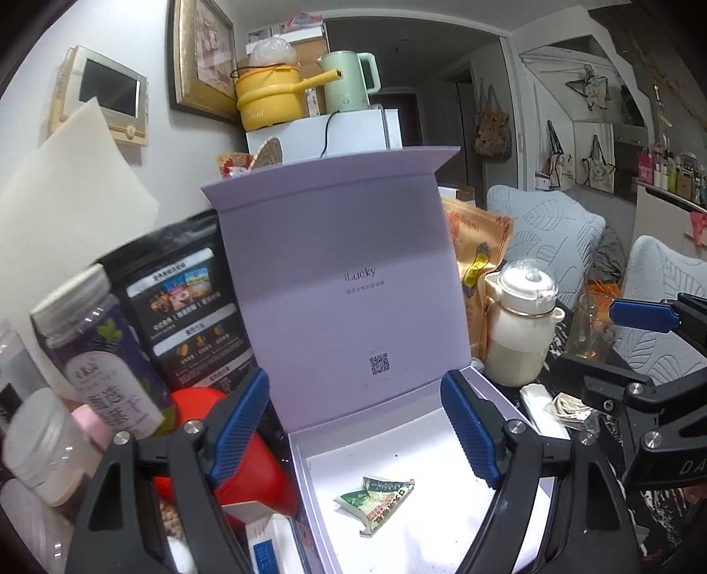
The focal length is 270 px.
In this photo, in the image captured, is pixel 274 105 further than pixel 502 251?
Yes

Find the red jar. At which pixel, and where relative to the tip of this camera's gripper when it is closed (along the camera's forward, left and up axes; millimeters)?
[248, 468], offset (19, 71, -81)

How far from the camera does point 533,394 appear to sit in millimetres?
269

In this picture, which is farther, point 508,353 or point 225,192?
point 508,353

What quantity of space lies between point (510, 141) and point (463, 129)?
45.73 inches

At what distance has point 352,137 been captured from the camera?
0.769 metres

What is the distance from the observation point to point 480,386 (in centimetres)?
27.8

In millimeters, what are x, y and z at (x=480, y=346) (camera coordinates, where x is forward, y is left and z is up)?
(307, -160, -60)

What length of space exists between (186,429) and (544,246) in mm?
742

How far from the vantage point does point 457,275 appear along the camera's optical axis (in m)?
0.276

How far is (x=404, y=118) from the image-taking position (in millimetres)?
3075

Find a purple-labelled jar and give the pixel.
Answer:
(97,345)

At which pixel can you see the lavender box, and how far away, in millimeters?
(309, 507), 183 millimeters

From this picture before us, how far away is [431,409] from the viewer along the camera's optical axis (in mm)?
301

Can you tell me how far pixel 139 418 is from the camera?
11.4 centimetres

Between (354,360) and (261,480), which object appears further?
(354,360)

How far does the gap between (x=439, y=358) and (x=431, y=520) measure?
0.576 ft

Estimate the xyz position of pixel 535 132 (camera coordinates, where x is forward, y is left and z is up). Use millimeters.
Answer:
(1291, -1277, 1157)

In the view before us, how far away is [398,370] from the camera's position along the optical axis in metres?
0.269

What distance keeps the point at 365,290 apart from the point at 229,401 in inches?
7.12

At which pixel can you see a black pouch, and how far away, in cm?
(185, 304), 20.2 cm
